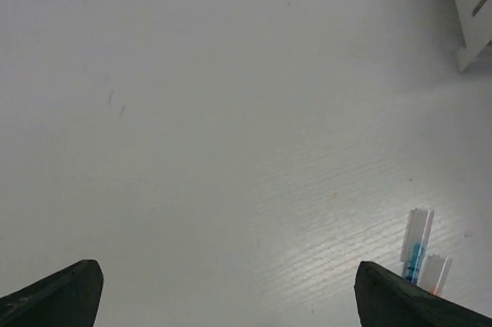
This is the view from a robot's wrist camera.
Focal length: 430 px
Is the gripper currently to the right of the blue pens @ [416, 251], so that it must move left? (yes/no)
no

